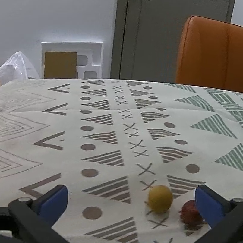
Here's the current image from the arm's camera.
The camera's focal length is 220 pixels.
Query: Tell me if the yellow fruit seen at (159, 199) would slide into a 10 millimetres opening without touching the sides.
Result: no
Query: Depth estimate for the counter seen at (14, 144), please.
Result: 26.5 centimetres
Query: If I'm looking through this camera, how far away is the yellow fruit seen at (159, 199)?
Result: 20.6 centimetres
